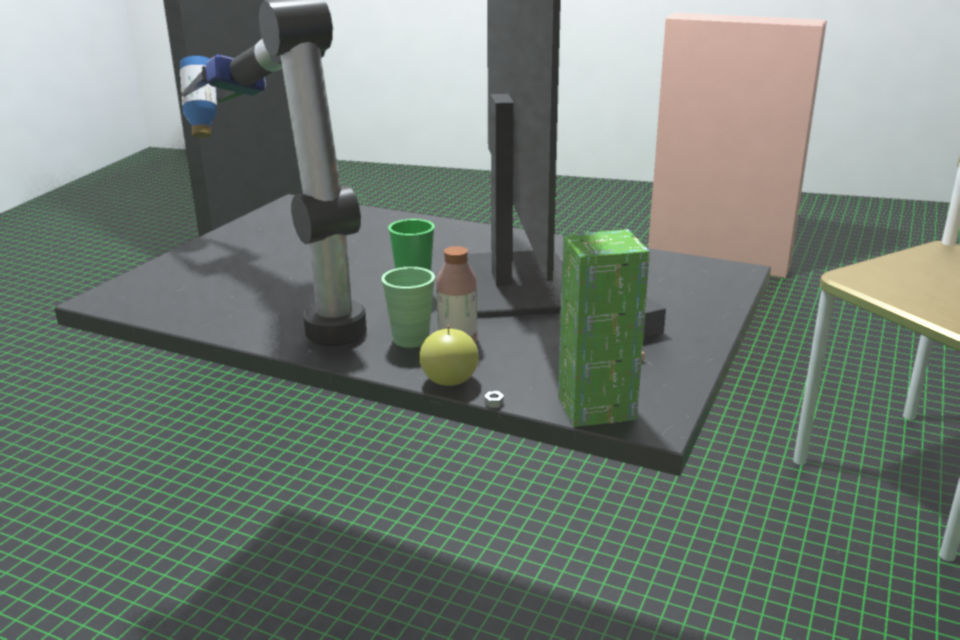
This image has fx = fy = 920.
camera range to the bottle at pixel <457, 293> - 1.16 meters
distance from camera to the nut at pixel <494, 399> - 1.06 meters
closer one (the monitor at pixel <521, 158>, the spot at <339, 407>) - the monitor at pixel <521, 158>
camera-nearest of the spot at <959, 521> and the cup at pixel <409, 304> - the cup at pixel <409, 304>
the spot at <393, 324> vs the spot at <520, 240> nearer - the spot at <393, 324>
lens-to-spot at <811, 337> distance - 2.67 meters
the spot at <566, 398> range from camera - 1.04 meters
